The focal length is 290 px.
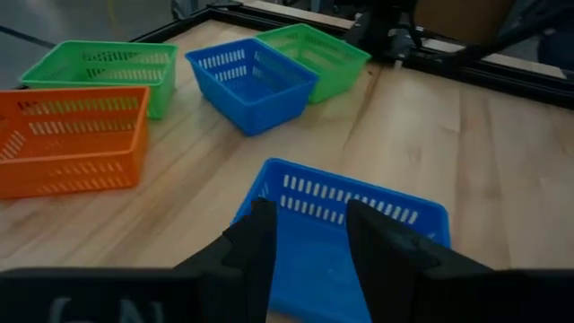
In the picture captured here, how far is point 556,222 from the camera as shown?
319 millimetres

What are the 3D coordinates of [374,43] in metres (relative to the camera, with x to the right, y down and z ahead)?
(0.161, -0.231, 0.547)

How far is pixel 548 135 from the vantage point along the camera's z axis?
1.466ft

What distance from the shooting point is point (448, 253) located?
6.6 cm

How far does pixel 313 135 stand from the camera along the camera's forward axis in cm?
38.7

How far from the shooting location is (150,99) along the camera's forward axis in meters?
0.35

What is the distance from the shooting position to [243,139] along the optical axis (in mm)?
368

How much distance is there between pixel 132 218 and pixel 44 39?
288.9 cm

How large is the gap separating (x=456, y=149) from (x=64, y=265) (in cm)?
45.7

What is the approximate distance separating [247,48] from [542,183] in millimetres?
448

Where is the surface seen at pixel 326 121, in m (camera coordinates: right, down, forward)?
(0.053, -0.062, 0.413)

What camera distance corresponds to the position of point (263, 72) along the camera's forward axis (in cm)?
46.1

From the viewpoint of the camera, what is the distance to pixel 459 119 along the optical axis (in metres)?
0.45

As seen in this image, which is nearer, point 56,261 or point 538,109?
point 56,261

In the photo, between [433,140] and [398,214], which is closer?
[398,214]

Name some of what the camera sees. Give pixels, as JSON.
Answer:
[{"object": "blue basket", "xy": [343, 237]}]

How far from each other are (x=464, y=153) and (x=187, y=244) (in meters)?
0.36
